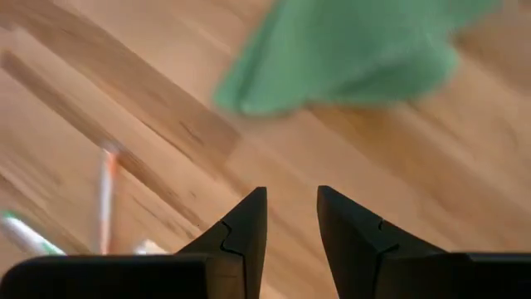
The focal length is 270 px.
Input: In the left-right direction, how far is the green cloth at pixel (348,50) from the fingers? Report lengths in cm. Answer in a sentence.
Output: It's 4.1 centimeters right.
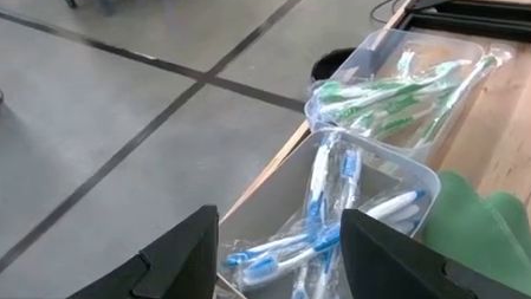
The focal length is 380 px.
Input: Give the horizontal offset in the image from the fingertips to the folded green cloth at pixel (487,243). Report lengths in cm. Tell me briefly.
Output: Estimate: 21.2 centimeters right.
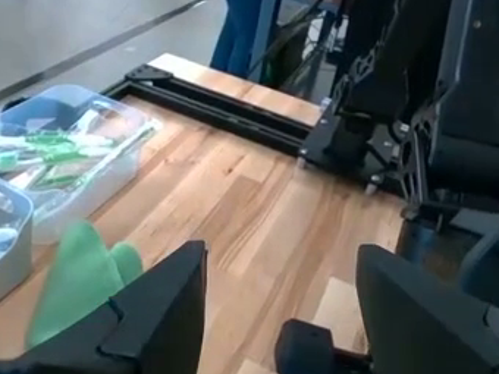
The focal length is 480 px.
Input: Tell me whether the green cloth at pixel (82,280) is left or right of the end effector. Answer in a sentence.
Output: That's left.
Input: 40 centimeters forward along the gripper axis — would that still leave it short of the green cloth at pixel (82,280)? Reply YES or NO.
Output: NO
